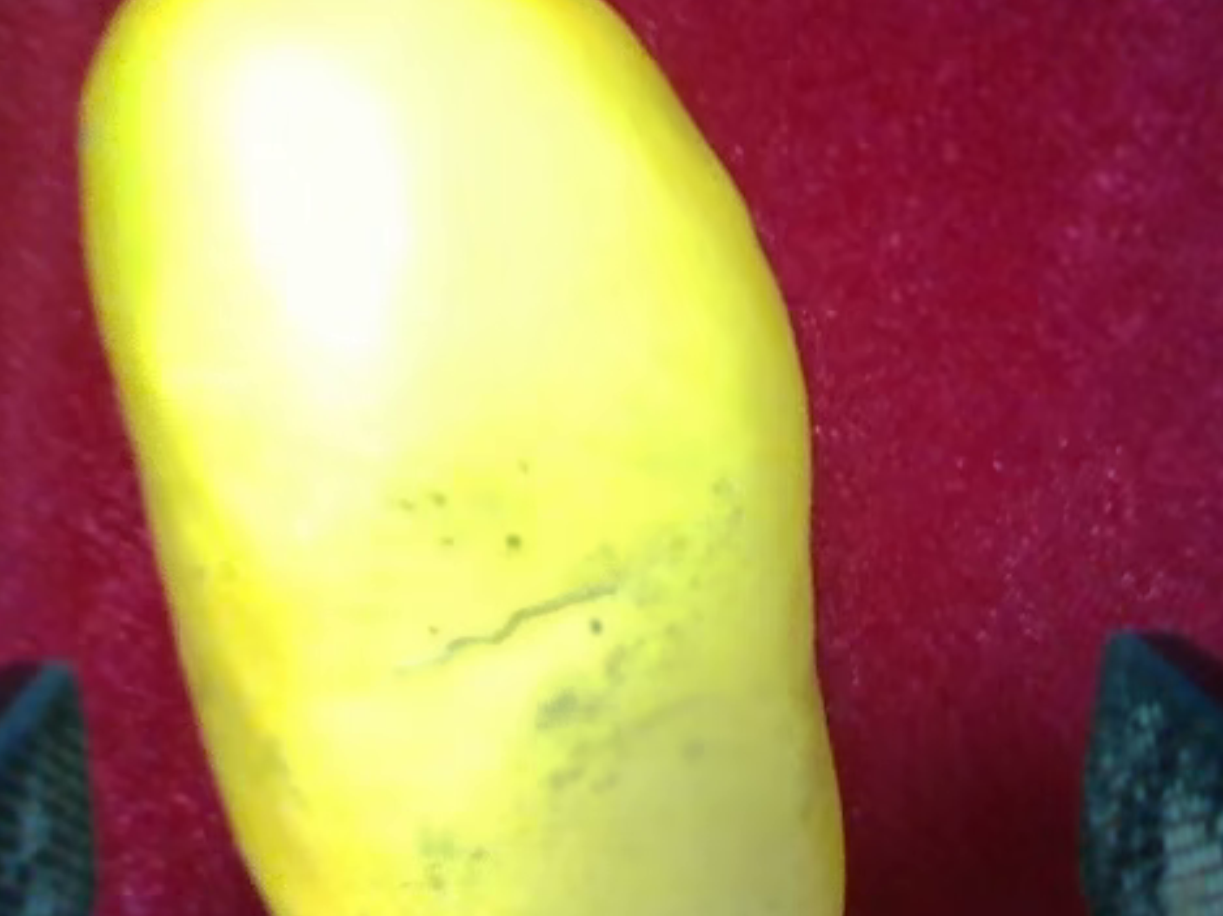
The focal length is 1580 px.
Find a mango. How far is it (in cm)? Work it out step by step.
Location: (444, 431)
Opposite edges: (150, 520), (799, 363)
Apparent size = √((799 - 150)² + (520 - 363)²) = 668 px
Real size ≈ 5.4 cm
Distance = focal length · real size / apparent size = 1580 · 5.4 / 668 = 12.8 cm
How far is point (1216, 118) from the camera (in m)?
0.182
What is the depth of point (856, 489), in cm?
18.3
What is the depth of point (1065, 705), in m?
0.191
